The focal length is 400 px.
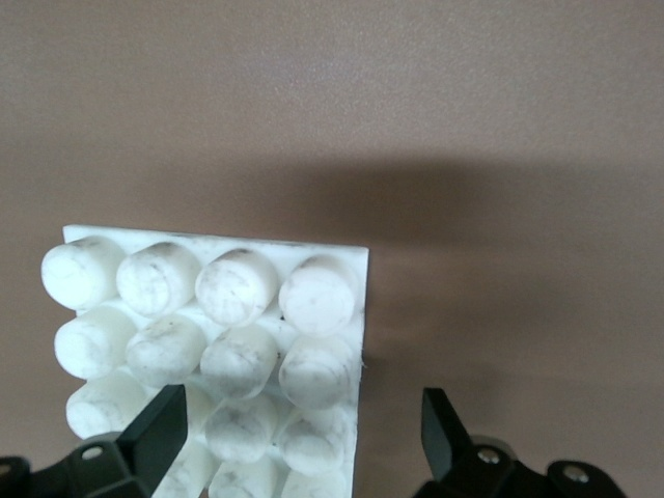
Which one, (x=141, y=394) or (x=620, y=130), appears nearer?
(x=620, y=130)

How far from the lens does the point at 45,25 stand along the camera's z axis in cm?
14.9

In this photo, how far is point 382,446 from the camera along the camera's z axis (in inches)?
6.94

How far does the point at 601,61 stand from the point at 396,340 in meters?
0.118

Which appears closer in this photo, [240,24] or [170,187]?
[240,24]

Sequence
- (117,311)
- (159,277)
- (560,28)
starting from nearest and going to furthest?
(560,28) → (159,277) → (117,311)

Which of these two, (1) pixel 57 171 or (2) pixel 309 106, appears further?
(1) pixel 57 171

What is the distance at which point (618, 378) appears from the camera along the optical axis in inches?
5.90

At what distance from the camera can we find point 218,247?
157 mm

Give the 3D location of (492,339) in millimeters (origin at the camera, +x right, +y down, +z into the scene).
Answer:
(61, 34, 155)

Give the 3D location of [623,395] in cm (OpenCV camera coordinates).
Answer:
(11.0, 5.5, 15.1)

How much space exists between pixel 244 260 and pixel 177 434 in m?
0.067

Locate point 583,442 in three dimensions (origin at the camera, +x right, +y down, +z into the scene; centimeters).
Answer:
(10.0, 7.7, 15.9)

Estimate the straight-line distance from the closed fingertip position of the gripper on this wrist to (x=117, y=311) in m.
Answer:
0.087

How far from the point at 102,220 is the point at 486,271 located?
0.157 m

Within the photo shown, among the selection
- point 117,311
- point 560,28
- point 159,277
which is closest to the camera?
point 560,28

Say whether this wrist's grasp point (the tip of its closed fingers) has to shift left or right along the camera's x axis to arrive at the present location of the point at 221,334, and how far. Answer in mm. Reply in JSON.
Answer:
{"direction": "left", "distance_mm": 34}

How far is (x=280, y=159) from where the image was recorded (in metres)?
0.148

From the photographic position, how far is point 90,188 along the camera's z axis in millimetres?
165

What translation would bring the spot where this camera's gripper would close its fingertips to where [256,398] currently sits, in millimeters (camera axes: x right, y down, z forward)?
(-22, 2, 3)

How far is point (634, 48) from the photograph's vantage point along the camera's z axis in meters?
0.122

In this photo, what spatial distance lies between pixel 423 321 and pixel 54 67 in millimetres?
173

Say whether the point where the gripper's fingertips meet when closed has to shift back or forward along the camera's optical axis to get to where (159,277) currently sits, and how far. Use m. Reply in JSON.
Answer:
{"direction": "back", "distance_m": 0.018}

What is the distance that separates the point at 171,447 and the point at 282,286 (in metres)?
0.068

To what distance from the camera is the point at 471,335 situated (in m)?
0.156

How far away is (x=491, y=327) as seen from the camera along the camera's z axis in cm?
15.3

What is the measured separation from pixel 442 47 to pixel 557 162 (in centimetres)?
5.4
